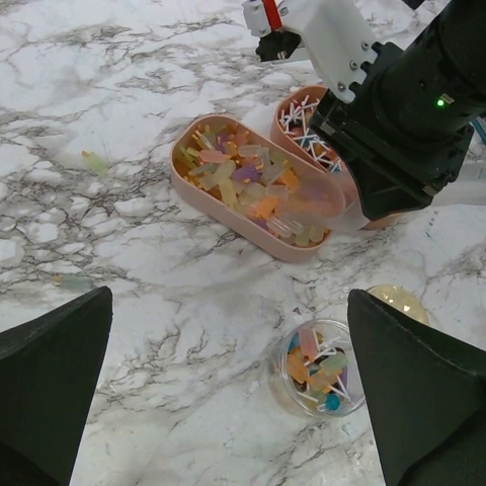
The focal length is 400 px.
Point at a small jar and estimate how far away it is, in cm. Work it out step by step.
Position in the image: (295, 395)
Edge pixels: (301, 324), (323, 417)
Size in pixels = √((323 - 301)² + (417 - 324)²) = 96 px
Real size ≈ 8.5 cm
Depth = focal length × real size / size in pixels = 400 × 8.5 / 96 = 35.4 cm
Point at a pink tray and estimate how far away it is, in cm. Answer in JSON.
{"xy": [190, 194], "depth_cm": 41.7}
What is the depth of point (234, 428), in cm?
35.7
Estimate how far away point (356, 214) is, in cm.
40.2
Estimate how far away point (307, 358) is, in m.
0.37
